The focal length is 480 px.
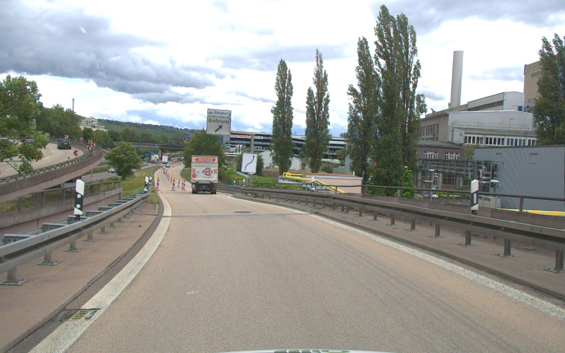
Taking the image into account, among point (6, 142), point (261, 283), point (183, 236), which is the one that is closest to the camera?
point (261, 283)

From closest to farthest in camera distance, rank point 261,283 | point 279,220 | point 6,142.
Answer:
point 261,283, point 6,142, point 279,220

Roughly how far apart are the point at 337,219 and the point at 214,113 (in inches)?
1596

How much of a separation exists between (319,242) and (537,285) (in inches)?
198

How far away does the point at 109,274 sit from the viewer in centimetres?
728

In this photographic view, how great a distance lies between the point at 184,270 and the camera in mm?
7649

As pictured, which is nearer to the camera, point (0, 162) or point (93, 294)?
point (93, 294)

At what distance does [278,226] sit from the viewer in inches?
553

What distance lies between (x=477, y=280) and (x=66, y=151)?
2805 inches

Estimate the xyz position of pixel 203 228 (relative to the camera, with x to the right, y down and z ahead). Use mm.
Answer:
(-2361, 1484, 13464)

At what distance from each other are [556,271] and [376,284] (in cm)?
278

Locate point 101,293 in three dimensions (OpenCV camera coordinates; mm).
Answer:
(-2406, 1481, 6151)

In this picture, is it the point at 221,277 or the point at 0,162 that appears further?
the point at 0,162

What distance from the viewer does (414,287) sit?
21.0 ft

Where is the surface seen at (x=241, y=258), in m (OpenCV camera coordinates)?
(-0.84, 1.48, 8.74)

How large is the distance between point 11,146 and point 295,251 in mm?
8876

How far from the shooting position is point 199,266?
7.96m

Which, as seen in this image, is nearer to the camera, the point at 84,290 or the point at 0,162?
the point at 84,290

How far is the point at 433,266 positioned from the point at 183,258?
4.39 metres

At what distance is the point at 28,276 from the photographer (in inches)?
258

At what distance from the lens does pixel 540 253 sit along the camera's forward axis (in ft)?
28.5

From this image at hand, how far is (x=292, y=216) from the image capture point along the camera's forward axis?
17.2 m

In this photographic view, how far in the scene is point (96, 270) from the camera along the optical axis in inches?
285
